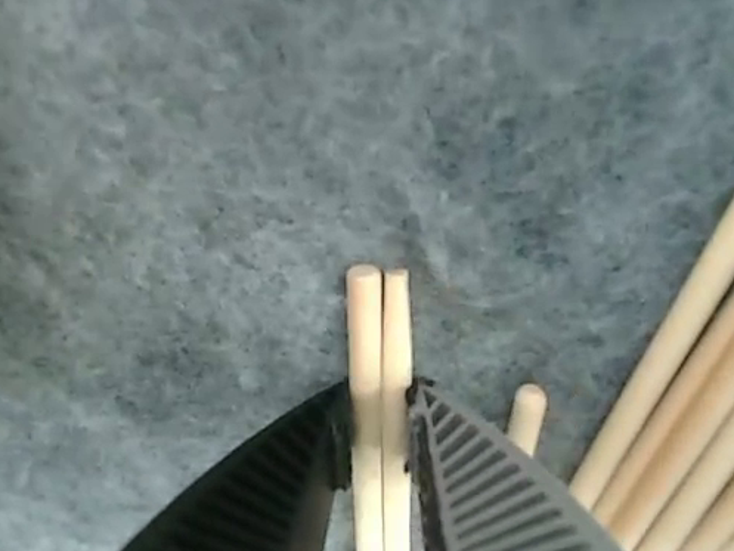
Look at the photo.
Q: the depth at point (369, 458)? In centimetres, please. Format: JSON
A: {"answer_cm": 11.8}
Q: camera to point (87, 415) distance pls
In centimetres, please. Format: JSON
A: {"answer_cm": 12.2}
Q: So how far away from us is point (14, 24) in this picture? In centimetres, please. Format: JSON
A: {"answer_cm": 9.2}
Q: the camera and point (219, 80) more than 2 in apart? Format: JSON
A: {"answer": true}
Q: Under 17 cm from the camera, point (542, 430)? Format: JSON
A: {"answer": true}
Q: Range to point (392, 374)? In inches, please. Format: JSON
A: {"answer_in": 4.4}
